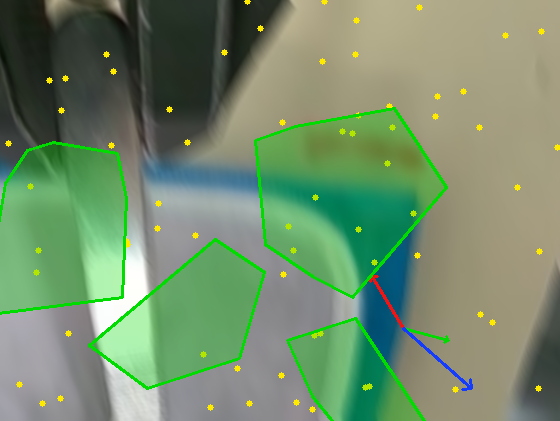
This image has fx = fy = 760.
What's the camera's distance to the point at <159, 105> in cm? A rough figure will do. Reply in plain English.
Roughly 8 cm from the viewpoint.
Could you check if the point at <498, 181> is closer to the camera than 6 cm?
no
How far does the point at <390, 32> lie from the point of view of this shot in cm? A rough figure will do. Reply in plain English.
About 13 cm from the camera.
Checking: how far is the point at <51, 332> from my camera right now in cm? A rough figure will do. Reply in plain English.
It's roughly 15 cm from the lens.
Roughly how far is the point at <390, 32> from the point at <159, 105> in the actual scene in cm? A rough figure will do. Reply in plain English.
About 7 cm apart.
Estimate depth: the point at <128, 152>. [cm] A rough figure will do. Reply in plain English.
9 cm.
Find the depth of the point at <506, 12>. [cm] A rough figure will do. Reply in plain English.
Maybe 13 cm.
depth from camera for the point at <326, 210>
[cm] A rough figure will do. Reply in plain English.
Depth: 14 cm.
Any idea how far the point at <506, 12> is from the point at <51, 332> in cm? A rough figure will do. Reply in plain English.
roughly 10 cm
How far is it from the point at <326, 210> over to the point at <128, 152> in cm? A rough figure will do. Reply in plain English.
Close to 6 cm.
